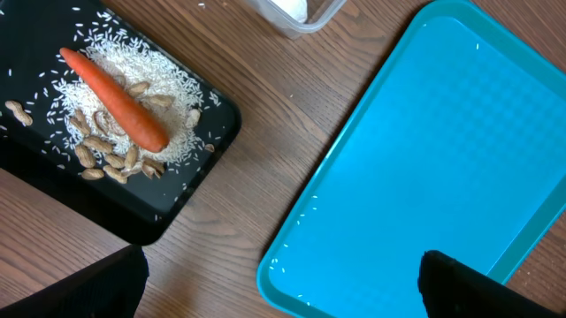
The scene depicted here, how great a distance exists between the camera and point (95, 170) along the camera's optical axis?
31.2 cm

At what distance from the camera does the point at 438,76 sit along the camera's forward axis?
0.33m

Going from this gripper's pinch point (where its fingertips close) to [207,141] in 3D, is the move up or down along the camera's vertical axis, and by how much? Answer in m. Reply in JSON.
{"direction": "up", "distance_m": 0.054}

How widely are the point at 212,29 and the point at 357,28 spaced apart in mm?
155

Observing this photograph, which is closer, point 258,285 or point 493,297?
point 493,297

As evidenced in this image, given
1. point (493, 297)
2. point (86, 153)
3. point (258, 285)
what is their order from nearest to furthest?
point (493, 297), point (86, 153), point (258, 285)

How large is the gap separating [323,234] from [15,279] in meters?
0.37

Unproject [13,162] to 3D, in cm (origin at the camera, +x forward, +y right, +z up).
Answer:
(29.1, -27.7, -0.3)

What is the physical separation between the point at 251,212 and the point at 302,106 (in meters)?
0.14

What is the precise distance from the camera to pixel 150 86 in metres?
0.29

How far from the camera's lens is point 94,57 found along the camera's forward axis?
288 mm

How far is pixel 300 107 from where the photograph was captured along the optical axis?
32.3cm

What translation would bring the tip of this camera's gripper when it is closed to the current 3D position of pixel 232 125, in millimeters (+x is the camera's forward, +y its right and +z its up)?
(223, -57, 72)

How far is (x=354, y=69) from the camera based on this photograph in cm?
31.9

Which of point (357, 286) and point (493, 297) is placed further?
point (357, 286)

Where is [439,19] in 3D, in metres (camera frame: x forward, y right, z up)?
(0.313, 0.170, 0.154)

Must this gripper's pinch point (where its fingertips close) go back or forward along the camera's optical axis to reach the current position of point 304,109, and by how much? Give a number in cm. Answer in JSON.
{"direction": "forward", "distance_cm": 22.8}

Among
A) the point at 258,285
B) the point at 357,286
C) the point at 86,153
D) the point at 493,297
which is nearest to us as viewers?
the point at 493,297

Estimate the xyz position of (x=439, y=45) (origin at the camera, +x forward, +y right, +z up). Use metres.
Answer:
(0.319, 0.173, 0.128)

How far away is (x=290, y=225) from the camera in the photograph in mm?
347

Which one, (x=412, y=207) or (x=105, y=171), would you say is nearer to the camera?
(x=105, y=171)

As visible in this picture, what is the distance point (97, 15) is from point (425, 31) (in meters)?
0.34

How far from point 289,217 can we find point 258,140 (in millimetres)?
98

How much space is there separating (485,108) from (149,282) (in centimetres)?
46.0

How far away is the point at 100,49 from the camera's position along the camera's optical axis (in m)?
0.29

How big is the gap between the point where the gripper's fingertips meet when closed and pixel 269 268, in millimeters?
282

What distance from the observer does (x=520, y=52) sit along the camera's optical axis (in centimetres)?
32.2
